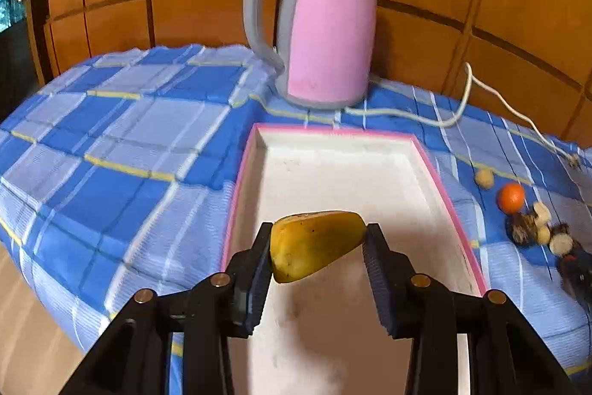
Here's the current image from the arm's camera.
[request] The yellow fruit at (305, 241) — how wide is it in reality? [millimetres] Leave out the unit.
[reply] 23
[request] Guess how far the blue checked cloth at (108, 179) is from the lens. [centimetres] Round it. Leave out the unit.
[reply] 23
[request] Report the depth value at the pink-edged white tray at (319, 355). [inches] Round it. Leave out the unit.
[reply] 5
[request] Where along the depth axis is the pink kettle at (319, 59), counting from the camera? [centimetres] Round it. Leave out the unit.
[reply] 32
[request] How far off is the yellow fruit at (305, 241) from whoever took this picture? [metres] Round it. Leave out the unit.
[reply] 0.10
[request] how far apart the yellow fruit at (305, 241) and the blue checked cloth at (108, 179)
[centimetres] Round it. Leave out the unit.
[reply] 27
